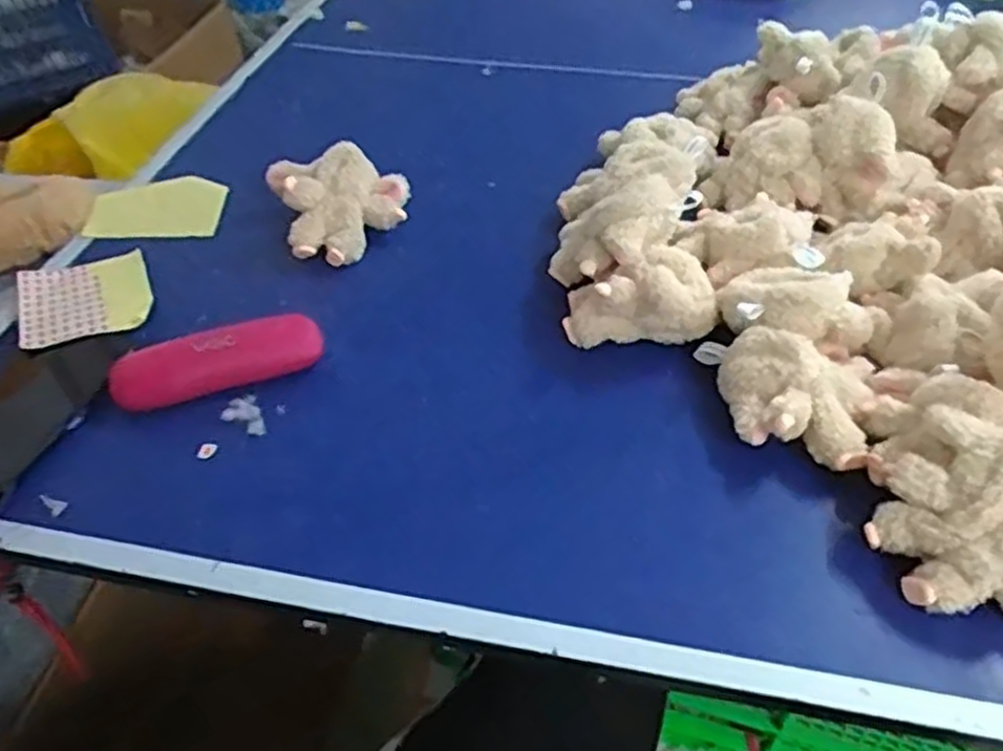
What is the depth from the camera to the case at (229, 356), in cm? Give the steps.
Edge pixels: (108, 389), (322, 332)
Real size parallel to the image plane ≈ 16.5 cm
Apparent size = sqrt((322 - 108)^2 + (389 - 332)^2) = 221 px
Focal length ≈ 790 px
Distance from the camera = focal length * real size / apparent size = 790 * 16.5 / 221 = 59.0 cm
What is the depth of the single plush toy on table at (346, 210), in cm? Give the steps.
Edge pixels: (286, 239), (411, 195)
Real size parallel to the image plane ≈ 12.2 cm
Apparent size = sqrt((411 - 286)^2 + (239 - 195)^2) = 133 px
Distance from the camera = focal length * real size / apparent size = 790 * 12.2 / 133 = 72.5 cm
